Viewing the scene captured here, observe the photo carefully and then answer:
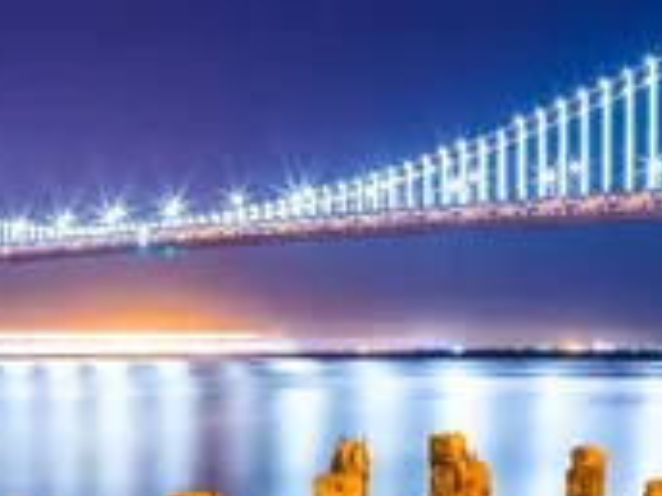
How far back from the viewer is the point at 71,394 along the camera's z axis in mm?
32222

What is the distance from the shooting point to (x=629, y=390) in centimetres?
3605

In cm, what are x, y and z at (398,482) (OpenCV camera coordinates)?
(60, 220, 1498)

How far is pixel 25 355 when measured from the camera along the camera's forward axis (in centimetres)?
7665

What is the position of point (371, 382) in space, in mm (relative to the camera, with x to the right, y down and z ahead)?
(990, 3547, 41983)

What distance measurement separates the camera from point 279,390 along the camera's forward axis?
36.1m

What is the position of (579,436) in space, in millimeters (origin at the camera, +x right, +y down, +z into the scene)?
(3184, 2475, 21378)

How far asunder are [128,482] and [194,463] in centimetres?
204

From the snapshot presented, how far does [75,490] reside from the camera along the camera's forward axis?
14.0 metres

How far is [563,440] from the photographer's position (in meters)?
20.7

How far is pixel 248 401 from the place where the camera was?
3034 centimetres

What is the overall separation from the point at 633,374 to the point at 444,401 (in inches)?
694

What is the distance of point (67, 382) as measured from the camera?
39.4m

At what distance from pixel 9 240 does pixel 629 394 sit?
3395 cm

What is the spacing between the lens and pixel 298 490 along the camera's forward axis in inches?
565
